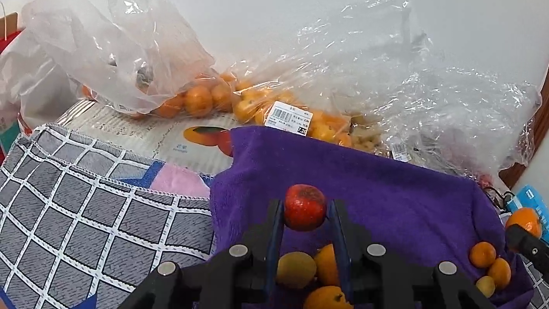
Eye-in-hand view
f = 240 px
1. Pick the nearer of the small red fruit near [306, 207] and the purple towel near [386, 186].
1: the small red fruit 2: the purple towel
1: the small red fruit
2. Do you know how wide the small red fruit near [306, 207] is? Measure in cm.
2.0 cm
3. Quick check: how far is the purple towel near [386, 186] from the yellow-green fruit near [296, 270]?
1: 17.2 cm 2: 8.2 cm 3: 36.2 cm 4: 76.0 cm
1: 17.2 cm
